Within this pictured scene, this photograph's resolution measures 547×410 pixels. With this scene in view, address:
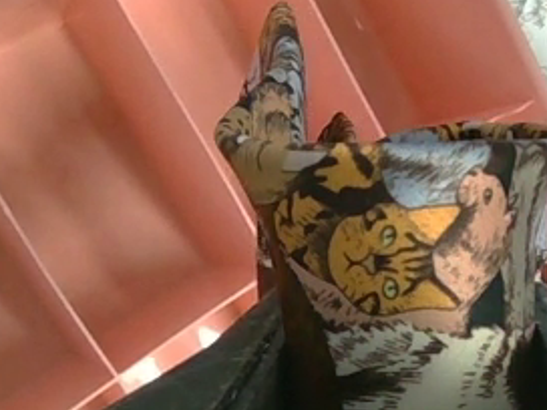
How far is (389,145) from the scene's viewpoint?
0.320 feet

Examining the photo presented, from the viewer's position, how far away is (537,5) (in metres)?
0.422

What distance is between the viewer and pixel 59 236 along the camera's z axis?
1.080 feet

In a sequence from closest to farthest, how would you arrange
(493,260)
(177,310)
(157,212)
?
1. (493,260)
2. (177,310)
3. (157,212)

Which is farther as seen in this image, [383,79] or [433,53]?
[383,79]

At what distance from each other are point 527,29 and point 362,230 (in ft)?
1.156

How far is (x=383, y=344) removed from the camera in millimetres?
102

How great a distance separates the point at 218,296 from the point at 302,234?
19.4 centimetres

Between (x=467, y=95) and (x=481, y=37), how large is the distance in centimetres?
3.1

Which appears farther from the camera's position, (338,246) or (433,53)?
(433,53)

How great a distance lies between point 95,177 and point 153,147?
0.93 inches

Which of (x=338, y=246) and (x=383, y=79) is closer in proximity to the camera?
(x=338, y=246)

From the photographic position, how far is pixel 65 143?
0.332 m

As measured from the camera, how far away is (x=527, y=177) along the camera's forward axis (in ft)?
0.335

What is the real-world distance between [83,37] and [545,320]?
0.831ft

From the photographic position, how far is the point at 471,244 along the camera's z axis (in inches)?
3.92

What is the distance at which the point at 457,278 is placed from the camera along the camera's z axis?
100 mm

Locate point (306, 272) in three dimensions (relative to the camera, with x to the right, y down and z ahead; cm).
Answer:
(0.4, 0.8, 10.4)

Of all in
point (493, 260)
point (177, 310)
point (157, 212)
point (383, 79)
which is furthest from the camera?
point (383, 79)

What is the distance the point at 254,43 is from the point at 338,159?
0.264 m

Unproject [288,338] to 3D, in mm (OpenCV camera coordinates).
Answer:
(2, 17, 111)

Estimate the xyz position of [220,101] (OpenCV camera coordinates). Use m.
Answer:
(-0.020, -0.041, 0.353)

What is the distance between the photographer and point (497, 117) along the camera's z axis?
1.071ft
